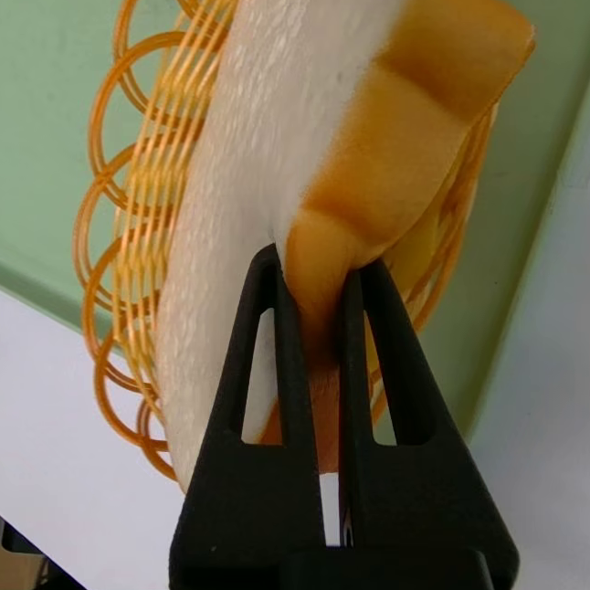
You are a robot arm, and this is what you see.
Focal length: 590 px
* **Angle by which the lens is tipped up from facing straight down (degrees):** 30°
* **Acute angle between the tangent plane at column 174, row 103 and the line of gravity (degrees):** 69°
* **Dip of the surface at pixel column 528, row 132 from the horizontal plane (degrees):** 2°
